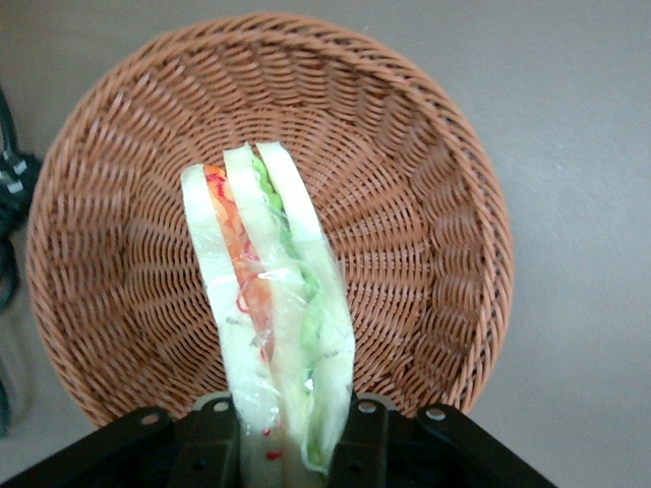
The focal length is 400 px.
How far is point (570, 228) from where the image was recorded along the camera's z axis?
26.4 cm

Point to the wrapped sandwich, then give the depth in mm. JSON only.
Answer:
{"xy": [273, 316], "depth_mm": 132}

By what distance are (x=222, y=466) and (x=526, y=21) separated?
0.987 ft

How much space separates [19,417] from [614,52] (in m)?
0.511

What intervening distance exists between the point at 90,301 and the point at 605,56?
1.233ft

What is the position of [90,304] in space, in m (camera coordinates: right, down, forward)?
(-0.161, 0.037, 0.265)

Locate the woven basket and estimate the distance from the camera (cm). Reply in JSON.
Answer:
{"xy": [427, 203], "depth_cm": 25.3}

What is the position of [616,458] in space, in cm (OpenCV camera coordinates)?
(20.1, 14.5, 27.4)

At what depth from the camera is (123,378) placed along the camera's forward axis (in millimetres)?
267

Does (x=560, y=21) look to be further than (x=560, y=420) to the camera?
No

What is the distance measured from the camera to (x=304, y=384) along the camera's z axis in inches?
4.82

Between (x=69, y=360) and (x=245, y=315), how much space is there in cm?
18.5

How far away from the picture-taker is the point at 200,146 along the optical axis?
0.878ft

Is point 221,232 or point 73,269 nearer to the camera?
point 221,232

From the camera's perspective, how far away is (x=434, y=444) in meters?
0.102

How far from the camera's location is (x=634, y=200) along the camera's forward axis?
259 mm

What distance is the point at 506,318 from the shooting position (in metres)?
0.215

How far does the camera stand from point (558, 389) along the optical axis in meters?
0.274

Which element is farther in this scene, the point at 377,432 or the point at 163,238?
the point at 163,238
